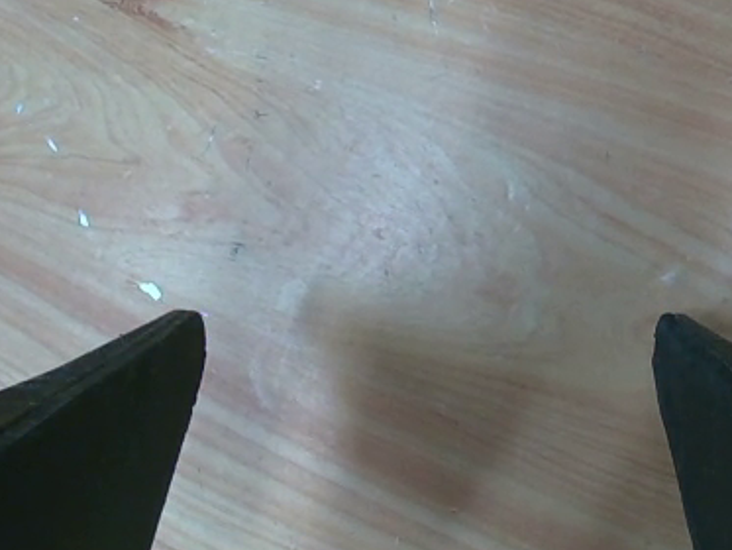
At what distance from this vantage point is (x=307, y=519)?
0.182 m

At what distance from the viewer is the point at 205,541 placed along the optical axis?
192 millimetres

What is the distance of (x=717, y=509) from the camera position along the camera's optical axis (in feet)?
0.368

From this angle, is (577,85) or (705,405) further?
(577,85)

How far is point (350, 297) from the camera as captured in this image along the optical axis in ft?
0.573

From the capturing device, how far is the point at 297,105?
177mm

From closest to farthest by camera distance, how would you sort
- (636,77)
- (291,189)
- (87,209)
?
(636,77) < (291,189) < (87,209)

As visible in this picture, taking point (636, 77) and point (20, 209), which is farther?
point (20, 209)

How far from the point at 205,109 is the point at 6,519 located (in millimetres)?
114

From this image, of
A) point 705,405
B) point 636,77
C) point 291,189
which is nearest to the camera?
point 705,405

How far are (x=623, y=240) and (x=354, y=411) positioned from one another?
7.1cm

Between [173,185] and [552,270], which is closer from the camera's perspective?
[552,270]

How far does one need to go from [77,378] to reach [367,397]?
75 mm

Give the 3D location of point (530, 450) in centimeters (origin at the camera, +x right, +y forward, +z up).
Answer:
(3.5, 16.2, -3.7)

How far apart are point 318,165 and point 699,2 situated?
0.290 ft

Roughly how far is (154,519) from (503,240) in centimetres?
8.5

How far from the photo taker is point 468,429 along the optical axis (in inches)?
6.55

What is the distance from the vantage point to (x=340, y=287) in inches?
6.90

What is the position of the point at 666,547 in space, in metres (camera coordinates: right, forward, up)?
(0.061, 0.153, -0.056)

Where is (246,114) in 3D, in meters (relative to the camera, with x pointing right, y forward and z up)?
(-0.028, 0.181, 0.038)

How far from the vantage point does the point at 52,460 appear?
0.102m

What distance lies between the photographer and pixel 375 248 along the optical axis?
0.172 meters

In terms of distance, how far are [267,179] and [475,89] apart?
53 millimetres
